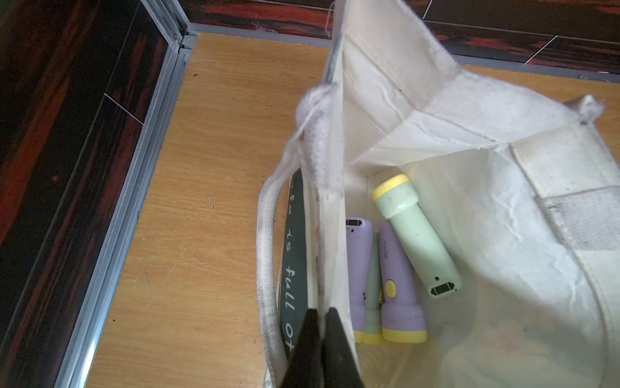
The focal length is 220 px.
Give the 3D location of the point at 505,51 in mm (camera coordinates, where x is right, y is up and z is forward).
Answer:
(360, 254, 410)

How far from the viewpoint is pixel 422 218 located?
215 millimetres

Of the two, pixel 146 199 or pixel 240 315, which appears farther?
pixel 146 199

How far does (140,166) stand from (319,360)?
0.435 m

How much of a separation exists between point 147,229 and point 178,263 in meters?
0.071

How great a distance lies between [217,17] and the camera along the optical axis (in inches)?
16.58

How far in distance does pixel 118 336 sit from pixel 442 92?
0.439 metres

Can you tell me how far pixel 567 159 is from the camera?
115 millimetres

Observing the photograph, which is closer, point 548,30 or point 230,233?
point 230,233

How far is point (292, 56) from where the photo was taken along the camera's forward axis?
1.312ft

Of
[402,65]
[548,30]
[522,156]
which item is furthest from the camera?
[548,30]

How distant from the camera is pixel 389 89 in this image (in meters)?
0.109

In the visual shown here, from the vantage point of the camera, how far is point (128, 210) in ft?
1.156

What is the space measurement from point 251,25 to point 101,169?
0.353 metres

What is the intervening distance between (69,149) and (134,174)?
0.085m

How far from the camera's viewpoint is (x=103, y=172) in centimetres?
33.4

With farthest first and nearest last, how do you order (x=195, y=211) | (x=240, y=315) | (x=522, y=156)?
(x=195, y=211) > (x=240, y=315) > (x=522, y=156)

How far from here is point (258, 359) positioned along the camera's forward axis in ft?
0.940

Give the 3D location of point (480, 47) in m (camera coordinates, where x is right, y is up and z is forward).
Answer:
(0.309, 0.260, 0.407)

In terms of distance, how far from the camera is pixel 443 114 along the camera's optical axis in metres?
0.115

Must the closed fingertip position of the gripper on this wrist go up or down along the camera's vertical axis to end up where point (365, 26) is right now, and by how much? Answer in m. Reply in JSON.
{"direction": "up", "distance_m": 0.115}

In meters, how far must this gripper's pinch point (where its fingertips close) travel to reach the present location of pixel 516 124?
0.138

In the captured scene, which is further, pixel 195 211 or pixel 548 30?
pixel 548 30

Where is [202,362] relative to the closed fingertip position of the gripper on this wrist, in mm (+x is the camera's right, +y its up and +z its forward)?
(-149, -156, 190)

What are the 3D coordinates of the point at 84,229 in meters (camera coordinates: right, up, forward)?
(-0.336, -0.047, 0.315)

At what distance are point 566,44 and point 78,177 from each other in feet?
2.672

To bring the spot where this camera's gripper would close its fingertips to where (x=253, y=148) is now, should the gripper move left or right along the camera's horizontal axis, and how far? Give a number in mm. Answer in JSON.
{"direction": "left", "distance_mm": 102}
